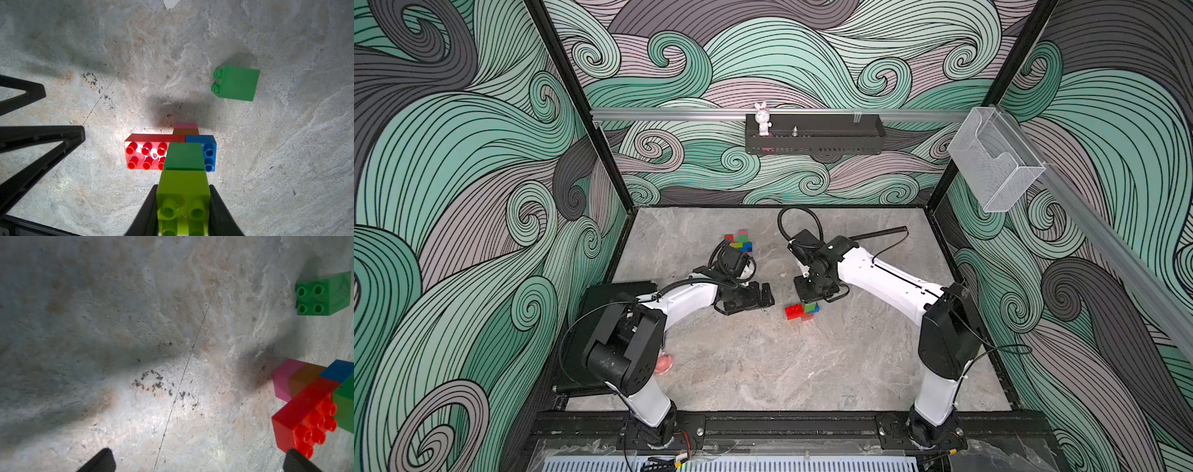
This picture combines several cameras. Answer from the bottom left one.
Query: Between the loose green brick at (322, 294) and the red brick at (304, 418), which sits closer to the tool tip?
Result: the red brick
